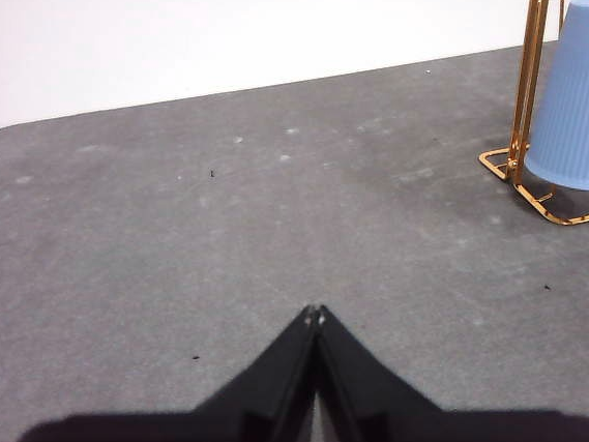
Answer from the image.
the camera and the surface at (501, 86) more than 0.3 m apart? Yes
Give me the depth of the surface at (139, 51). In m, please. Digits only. 0.670
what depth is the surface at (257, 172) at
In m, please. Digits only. 0.477
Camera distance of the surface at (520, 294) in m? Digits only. 0.288
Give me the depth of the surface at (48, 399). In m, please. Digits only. 0.274
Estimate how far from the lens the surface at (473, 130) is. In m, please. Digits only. 0.492
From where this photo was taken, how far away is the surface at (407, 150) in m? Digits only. 0.475
